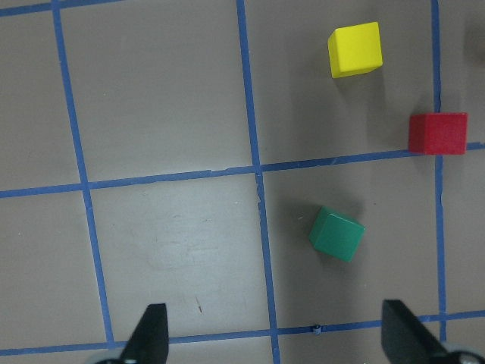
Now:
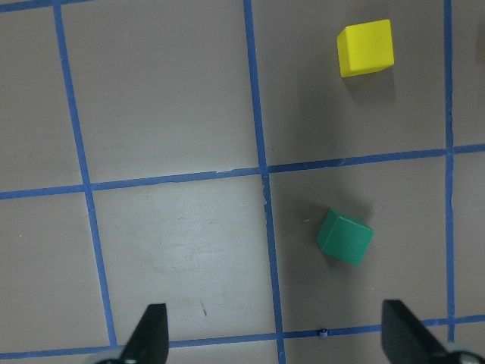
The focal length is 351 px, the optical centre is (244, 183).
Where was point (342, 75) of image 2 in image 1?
[333, 76]
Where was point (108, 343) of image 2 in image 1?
[105, 340]
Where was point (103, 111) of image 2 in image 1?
[100, 112]
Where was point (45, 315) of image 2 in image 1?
[44, 312]
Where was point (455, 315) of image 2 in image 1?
[447, 312]
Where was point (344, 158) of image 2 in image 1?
[336, 157]
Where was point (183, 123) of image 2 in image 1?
[179, 123]
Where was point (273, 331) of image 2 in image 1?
[267, 328]
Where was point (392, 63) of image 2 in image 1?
[380, 64]
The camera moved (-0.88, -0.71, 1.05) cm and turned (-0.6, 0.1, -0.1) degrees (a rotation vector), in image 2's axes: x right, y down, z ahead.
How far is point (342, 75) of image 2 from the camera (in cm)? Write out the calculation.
Same point in image 1: (333, 76)
Lens distortion: small
Without the rotation = (333, 76) rotated by (0.6, -0.1, 0.1) degrees = (333, 72)
Parallax in x = 333 - 342 = -9 px, too small to triangulate
Depth by eye ≈ 43.4 cm
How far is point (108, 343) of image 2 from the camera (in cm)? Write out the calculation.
Same point in image 1: (105, 340)
Lens distortion: small
Without the rotation = (105, 340) rotated by (0.6, -0.1, 0.1) degrees = (105, 335)
Parallax in y = 335 - 343 = -8 px, too small to triangulate
Depth by eye ≈ 50.9 cm
